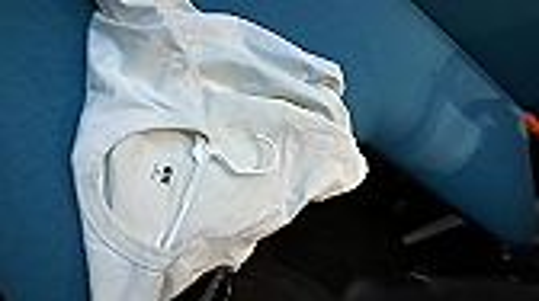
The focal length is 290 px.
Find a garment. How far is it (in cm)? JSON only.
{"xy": [187, 190], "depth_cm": 36.0}
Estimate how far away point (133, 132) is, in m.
0.343
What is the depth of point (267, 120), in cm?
45.0
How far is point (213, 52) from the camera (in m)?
0.439
